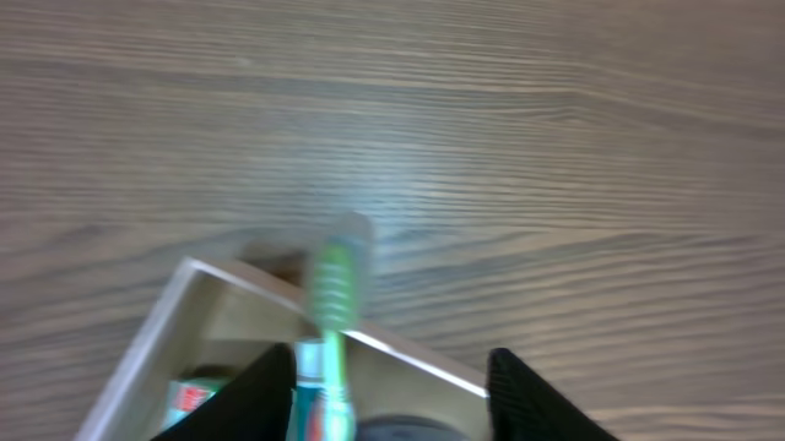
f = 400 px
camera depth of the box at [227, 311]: 8.9 in.
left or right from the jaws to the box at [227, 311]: Left.
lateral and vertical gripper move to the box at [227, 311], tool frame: Left by 3.7 in, down by 2.9 in.
